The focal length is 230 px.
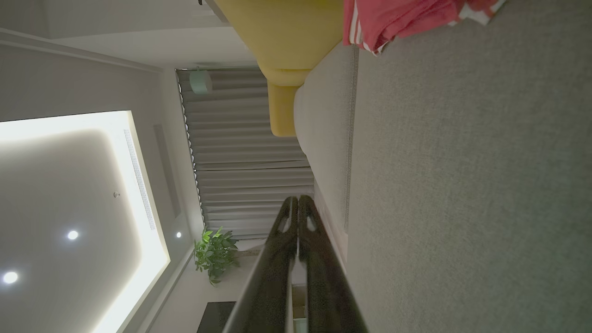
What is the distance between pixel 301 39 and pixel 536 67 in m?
0.72

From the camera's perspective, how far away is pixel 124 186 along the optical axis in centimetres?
265.4

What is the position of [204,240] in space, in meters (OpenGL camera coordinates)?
(-1.435, -0.863, -3.526)

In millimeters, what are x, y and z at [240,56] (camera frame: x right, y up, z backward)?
(-626, 1426, -2512)

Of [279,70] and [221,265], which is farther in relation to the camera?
[221,265]

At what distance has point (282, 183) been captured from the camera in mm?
3942

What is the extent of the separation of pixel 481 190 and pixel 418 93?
0.10 meters

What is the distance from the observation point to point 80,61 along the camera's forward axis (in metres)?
1.98

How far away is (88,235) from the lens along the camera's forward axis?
2115 mm

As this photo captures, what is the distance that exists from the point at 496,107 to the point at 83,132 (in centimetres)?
295.2

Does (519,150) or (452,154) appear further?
(452,154)

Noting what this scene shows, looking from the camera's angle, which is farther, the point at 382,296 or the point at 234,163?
the point at 234,163

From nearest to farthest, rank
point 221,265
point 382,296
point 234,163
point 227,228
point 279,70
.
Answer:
point 382,296
point 279,70
point 221,265
point 234,163
point 227,228

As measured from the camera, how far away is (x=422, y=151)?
18.2 centimetres

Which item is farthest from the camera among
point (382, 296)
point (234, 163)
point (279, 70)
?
point (234, 163)

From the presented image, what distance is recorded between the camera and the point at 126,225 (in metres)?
2.64

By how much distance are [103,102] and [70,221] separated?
1218 millimetres

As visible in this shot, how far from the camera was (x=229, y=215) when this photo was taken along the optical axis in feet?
13.52

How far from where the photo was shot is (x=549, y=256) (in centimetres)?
9.7

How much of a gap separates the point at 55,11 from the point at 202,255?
9.850 ft

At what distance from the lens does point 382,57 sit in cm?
25.0

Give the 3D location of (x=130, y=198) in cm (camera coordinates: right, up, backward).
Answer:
(-203.5, -16.5, -275.3)

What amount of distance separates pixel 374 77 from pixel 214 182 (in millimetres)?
3911
